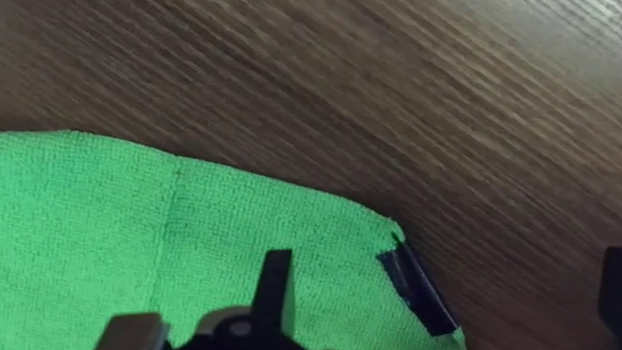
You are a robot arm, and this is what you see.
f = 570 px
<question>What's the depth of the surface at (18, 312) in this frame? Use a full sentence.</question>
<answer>In this image, the depth of the surface at (18, 312) is roughly 27.0 cm.</answer>
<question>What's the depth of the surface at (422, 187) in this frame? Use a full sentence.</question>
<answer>In this image, the depth of the surface at (422, 187) is roughly 24.6 cm.</answer>
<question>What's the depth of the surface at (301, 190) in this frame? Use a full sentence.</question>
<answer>In this image, the depth of the surface at (301, 190) is roughly 24.8 cm.</answer>
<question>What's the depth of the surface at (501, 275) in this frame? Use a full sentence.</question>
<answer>In this image, the depth of the surface at (501, 275) is roughly 25.1 cm.</answer>
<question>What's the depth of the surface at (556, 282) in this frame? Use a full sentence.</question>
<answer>In this image, the depth of the surface at (556, 282) is roughly 25.0 cm.</answer>
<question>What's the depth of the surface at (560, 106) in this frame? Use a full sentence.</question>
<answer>In this image, the depth of the surface at (560, 106) is roughly 23.3 cm.</answer>
